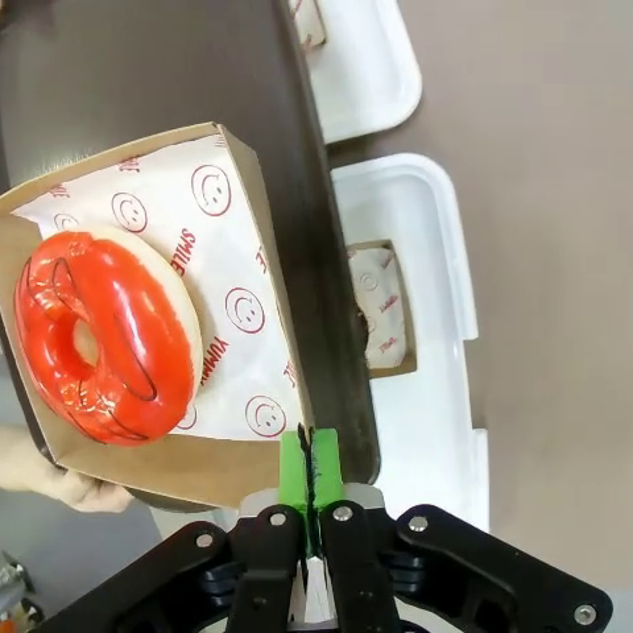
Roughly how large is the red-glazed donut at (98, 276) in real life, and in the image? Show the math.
True size ≈ 8.1 cm
Edge pixels: (75, 230), (145, 441)
Apparent size = √((145 - 75)² + (441 - 230)²) = 222 px
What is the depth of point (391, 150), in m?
0.421
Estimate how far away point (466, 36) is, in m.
0.361
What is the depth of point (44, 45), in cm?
27.8
